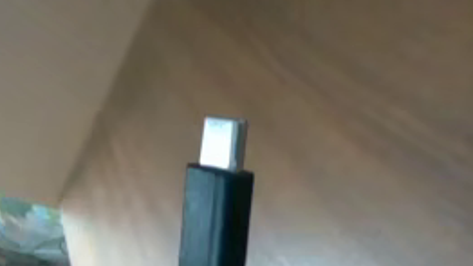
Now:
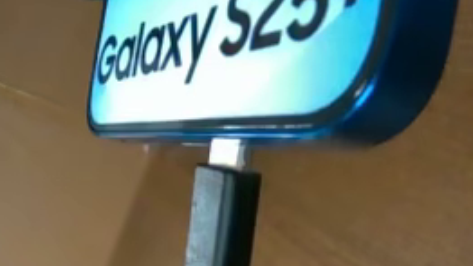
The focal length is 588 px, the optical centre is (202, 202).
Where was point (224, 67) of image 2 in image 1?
out of view
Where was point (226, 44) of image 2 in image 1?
out of view
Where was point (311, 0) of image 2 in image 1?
out of view
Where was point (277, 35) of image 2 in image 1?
out of view
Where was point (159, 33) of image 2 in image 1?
out of view
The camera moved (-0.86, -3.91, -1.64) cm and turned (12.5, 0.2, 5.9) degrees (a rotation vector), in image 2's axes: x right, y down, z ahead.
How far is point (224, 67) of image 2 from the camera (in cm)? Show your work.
Match in image 1: out of view, so can't triangulate
Estimated depth: about 7.4 cm
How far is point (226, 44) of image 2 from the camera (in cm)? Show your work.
Match in image 1: out of view, so can't triangulate
Estimated depth: about 7.4 cm
